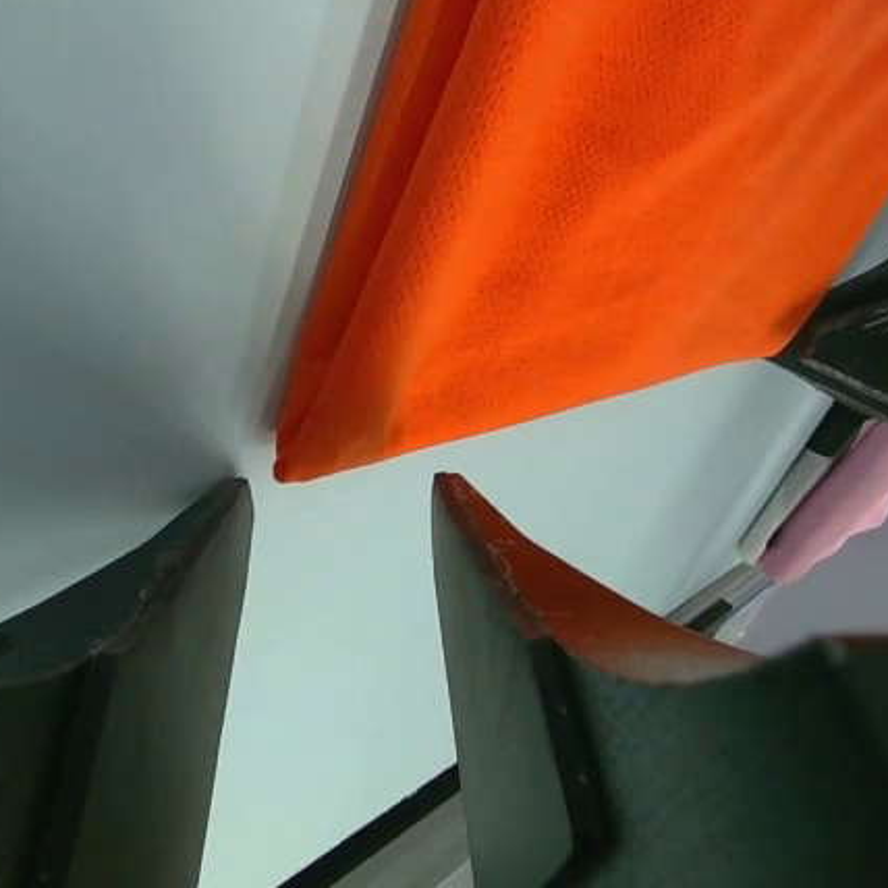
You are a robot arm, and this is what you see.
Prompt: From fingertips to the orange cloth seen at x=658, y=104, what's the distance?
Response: approx 9.6 centimetres

